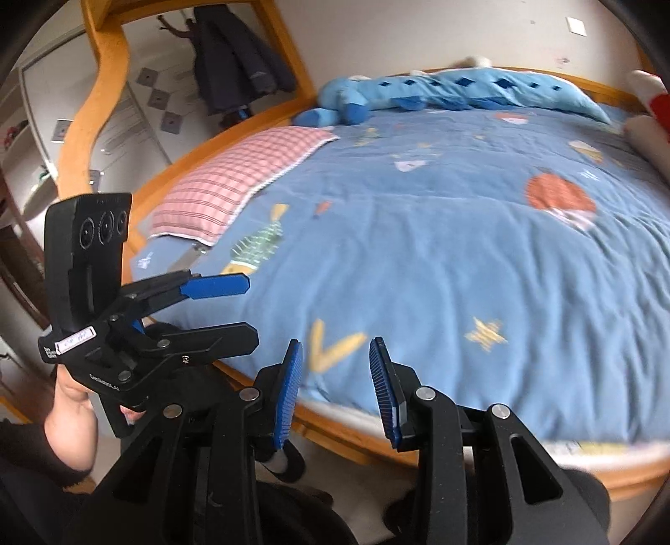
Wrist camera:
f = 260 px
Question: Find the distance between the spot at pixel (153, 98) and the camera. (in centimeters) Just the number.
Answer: 100

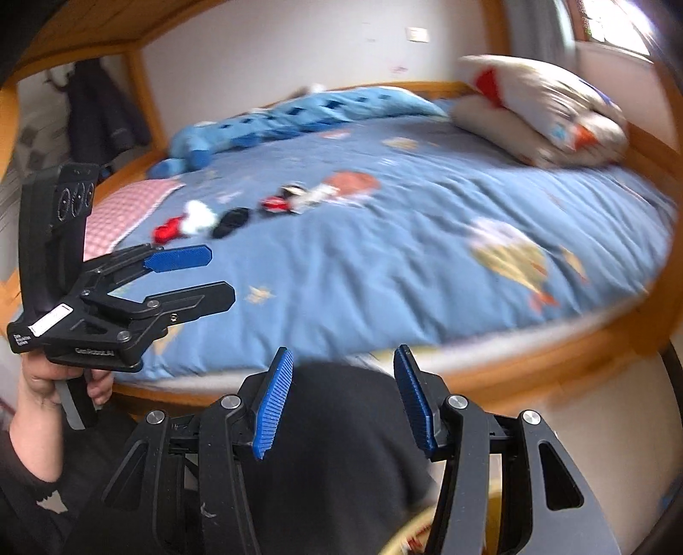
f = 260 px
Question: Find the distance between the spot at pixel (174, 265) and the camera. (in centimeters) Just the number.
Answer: 19

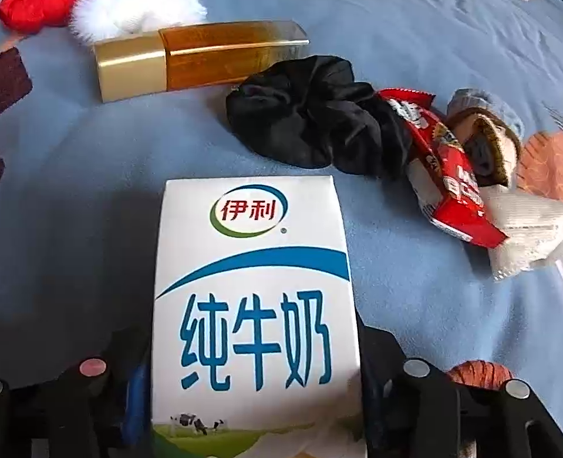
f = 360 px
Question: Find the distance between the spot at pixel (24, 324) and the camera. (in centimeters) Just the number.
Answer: 11

